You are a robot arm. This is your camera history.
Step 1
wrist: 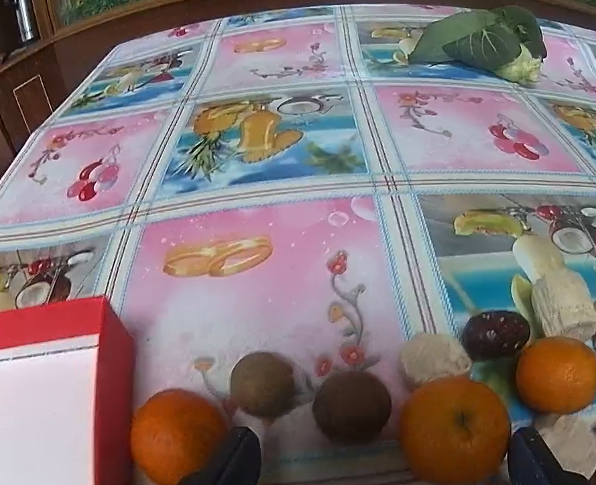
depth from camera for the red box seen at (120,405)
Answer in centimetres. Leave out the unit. 12.9
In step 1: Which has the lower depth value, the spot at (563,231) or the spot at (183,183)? spot at (563,231)
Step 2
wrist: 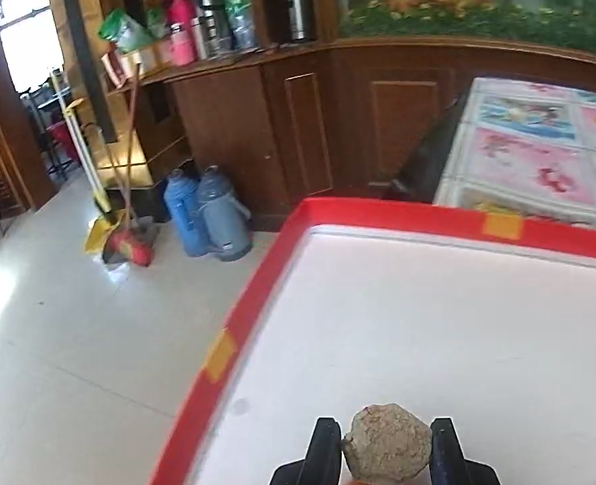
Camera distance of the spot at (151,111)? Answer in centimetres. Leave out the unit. 184.4
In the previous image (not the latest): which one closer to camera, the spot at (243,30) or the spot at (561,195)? spot at (561,195)
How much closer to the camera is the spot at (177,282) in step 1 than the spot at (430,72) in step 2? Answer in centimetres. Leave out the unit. 102.6
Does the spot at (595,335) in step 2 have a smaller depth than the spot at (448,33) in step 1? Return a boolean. true
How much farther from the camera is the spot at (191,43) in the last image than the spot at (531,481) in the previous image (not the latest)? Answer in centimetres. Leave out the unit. 142.6
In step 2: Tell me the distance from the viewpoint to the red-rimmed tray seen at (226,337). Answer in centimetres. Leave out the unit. 19.7
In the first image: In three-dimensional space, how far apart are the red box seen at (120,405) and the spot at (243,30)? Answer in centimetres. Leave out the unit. 40.9
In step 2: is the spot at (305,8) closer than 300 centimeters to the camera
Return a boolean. true
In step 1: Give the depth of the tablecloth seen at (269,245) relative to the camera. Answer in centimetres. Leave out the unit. 19.3
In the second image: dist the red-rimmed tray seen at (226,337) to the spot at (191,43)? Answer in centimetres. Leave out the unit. 160.8
